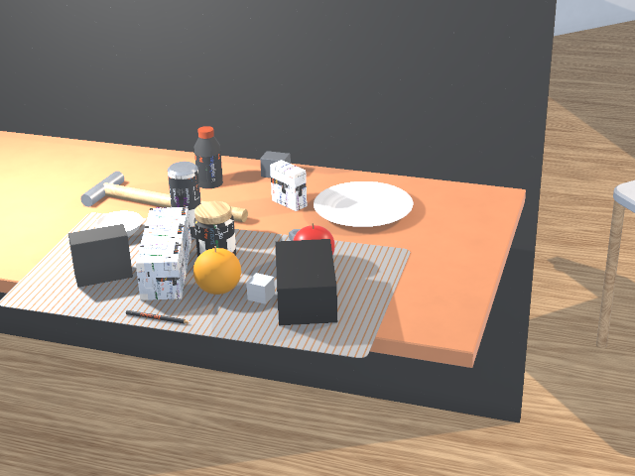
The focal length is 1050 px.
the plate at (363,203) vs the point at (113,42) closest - The plate at (363,203).
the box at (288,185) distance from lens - 195 centimeters.
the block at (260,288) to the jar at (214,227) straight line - 15 centimeters.
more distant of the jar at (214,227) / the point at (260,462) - The point at (260,462).
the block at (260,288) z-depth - 167 centimeters.
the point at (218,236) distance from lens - 176 centimeters.
